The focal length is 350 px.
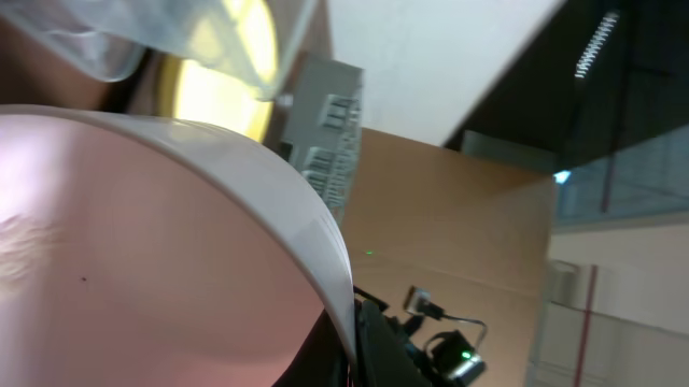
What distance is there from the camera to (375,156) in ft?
3.919

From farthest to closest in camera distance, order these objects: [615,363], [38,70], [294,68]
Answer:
[615,363] → [294,68] → [38,70]

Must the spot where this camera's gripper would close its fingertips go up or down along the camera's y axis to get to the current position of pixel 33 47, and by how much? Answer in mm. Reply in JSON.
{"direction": "up", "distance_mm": 100}

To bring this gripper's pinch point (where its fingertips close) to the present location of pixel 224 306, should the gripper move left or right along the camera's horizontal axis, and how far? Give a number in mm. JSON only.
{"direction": "left", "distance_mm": 50}

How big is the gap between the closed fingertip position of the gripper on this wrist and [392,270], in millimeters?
1079

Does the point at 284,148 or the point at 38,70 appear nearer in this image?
the point at 38,70

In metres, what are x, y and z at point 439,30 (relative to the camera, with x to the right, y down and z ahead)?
(0.169, -0.299, 0.635)

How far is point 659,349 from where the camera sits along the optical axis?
2067 mm

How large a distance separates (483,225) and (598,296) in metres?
1.888

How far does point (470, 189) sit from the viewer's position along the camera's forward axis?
46.62 inches

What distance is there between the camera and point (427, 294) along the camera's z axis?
21.86 inches

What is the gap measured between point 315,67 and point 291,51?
1.352 feet

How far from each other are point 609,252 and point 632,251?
0.151 meters

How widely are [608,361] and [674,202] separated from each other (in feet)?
4.099

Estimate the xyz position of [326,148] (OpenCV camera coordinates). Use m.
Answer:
(-0.032, -0.071, 0.552)

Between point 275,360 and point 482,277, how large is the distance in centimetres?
113.1

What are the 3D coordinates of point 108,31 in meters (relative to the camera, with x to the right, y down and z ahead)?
(-0.132, -0.090, 0.190)

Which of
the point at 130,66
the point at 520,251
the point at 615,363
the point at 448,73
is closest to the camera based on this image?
the point at 130,66

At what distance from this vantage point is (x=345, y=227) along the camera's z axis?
115.9cm

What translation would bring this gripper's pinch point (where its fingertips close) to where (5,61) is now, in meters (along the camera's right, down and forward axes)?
(-0.145, -0.090, 0.053)

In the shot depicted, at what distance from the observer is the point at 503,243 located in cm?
115.9

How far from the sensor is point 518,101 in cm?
97.9

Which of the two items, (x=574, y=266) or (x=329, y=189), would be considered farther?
(x=574, y=266)

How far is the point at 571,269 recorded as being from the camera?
2581mm

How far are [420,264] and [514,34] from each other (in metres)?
0.746

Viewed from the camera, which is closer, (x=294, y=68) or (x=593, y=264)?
(x=294, y=68)

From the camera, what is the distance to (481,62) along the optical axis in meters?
0.700
